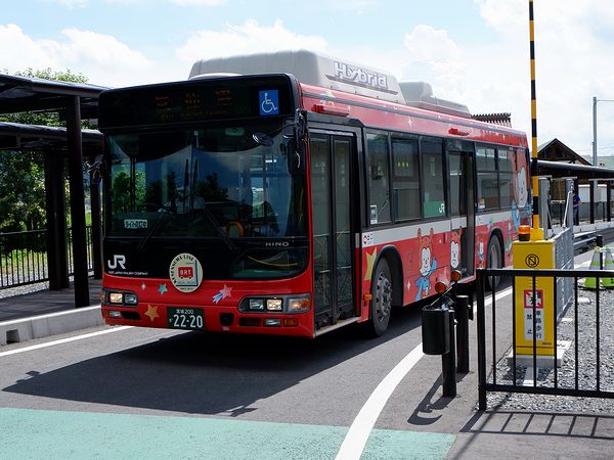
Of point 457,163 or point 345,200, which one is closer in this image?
point 345,200

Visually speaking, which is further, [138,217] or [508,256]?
[508,256]

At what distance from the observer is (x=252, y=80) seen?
28.2ft

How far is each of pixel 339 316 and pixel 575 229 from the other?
1064 inches

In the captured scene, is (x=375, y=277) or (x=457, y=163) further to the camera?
(x=457, y=163)

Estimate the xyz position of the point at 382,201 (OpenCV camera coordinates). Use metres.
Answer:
(0.93, -0.35, 10.46)

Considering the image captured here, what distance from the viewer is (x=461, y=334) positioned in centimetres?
803

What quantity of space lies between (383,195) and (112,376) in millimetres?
4027

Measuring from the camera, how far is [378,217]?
1027 centimetres

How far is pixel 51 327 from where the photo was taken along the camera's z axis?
11086 millimetres

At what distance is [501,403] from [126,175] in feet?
15.2

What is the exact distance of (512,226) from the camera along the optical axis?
54.6 feet

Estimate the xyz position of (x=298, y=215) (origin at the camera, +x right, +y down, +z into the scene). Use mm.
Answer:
(-87, -148, 8445)

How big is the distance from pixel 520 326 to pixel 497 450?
2.53 m

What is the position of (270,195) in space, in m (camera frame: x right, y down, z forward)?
(-0.36, -0.34, 8.48)

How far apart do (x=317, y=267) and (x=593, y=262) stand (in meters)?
9.82

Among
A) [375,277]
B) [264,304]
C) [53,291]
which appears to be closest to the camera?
[264,304]

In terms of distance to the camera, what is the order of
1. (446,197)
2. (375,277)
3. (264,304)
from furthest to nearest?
(446,197) > (375,277) > (264,304)

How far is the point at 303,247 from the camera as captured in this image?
845 cm

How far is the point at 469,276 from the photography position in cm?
1391

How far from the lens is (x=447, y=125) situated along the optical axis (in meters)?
13.2

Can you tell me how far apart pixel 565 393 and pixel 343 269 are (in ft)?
10.9

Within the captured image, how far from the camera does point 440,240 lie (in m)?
12.6
